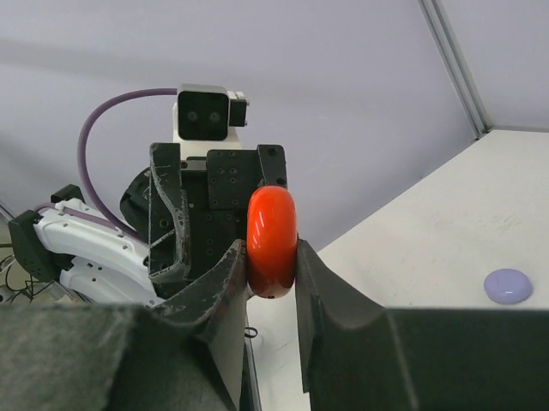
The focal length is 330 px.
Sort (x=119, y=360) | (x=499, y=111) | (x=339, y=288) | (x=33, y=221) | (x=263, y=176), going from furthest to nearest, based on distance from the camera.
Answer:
(x=499, y=111)
(x=33, y=221)
(x=263, y=176)
(x=339, y=288)
(x=119, y=360)

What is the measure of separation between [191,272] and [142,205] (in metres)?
0.11

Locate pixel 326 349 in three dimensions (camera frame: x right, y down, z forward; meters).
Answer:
(0.010, 0.027, 0.063)

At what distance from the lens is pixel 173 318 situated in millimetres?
67

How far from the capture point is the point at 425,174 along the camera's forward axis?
859 mm

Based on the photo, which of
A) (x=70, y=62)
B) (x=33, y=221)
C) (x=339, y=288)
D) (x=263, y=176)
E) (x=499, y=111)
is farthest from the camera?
(x=499, y=111)

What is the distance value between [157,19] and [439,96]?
65.5cm

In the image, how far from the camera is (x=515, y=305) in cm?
39.7

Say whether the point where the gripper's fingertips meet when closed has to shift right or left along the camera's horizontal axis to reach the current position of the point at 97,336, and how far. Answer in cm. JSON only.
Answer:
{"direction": "left", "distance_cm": 1.6}

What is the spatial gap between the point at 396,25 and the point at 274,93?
0.31 metres

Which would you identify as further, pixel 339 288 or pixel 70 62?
pixel 70 62

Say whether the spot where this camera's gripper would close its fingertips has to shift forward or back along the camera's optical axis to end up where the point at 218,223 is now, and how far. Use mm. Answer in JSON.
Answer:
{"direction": "forward", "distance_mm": 96}

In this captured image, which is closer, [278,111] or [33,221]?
[33,221]

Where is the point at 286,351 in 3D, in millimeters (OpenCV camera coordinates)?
(17, 243, 562)

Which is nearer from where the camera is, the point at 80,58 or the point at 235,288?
the point at 235,288

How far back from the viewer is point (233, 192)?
0.830ft

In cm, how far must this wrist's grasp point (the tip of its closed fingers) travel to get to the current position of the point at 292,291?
57.1

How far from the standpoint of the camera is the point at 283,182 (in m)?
0.24

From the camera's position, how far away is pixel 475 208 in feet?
1.90

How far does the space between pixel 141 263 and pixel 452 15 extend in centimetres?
77.7

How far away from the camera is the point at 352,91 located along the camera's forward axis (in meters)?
0.76

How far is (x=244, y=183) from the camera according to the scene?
0.26 metres

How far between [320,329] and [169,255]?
162 millimetres

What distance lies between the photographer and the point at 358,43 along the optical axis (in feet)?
2.41

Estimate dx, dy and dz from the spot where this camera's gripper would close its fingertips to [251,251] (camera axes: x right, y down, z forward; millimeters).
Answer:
(-8, -1, -20)

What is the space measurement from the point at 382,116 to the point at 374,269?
38.8 centimetres

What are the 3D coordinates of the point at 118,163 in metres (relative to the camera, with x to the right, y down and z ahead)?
(-0.342, -0.098, 0.723)
